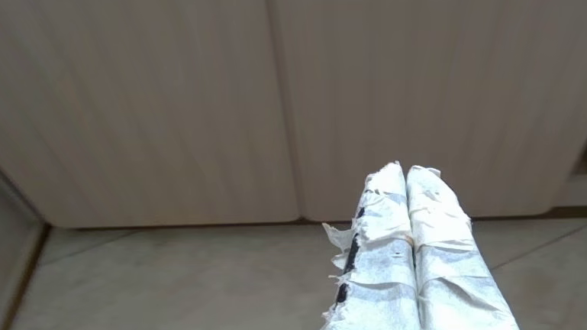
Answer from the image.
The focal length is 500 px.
**Question:** If you stretched a string from point (79, 244) straight to point (533, 48), how long would it be (millimetres)?
**Answer:** 796 mm.

**Question:** Need the farther of point (141, 292) and point (288, 19) from the camera.
**Answer:** Point (141, 292).

**Question:** Where along the depth axis is point (517, 92), counting from the camera (millimetres)?
**Answer:** 607 mm.

**Question:** which of point (441, 38) and point (79, 244) does the camera see from farther away
**Answer:** Point (79, 244).

**Question:** Could you estimate how far point (298, 312) is from the camera (millimetres)?
**Answer:** 785 mm.

**Question:** Say the depth of point (533, 48). (Unit: millimetres)
**Answer:** 555 mm.

**Question:** Say how far point (517, 92) is from point (298, 312). (Unit: millimetres)
**Answer:** 465 mm.

